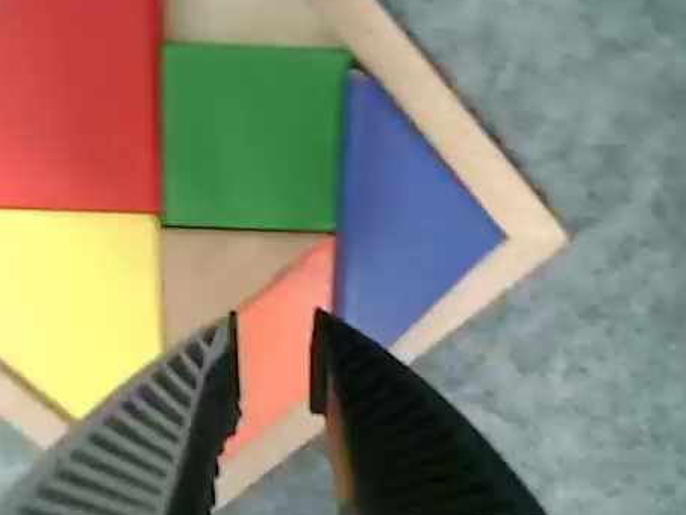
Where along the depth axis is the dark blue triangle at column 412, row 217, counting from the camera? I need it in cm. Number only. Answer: 13.9
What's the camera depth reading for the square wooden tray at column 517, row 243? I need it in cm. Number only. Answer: 14.2
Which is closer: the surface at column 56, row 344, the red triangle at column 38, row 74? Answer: red triangle at column 38, row 74
